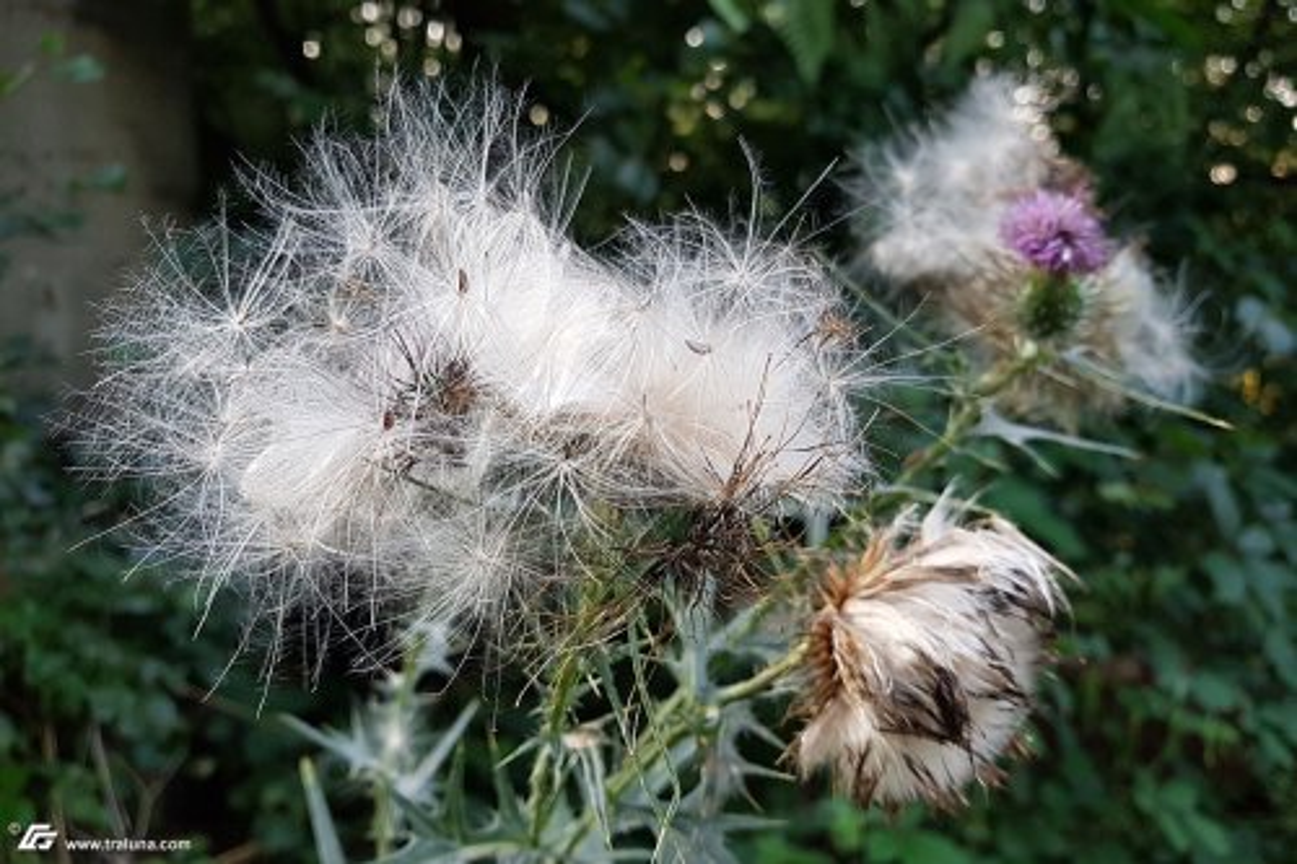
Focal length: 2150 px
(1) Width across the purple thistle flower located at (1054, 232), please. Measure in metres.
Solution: Probably around 0.022 metres.
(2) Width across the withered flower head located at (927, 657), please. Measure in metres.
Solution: Probably around 0.048 metres.
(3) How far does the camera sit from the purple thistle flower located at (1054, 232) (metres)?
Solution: Estimated at 0.439 metres.
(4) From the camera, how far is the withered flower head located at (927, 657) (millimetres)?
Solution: I'd estimate 320 millimetres.
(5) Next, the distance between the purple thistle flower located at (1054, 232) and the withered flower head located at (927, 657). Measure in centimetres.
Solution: 14.7 centimetres or so.
